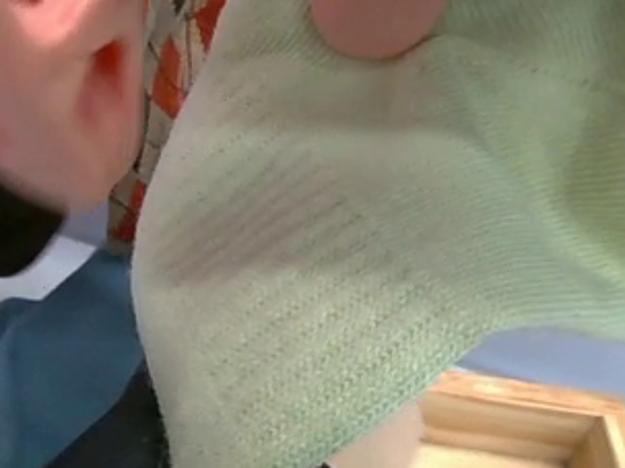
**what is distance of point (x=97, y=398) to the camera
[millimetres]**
Approx. 376 millimetres

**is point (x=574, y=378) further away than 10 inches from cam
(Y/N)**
Y

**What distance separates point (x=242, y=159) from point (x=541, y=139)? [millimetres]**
Approx. 30 millimetres

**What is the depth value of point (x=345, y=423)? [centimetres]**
Approx. 8 centimetres

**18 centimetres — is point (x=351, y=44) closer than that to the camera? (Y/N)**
Y

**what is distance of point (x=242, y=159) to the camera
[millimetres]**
Approx. 86 millimetres

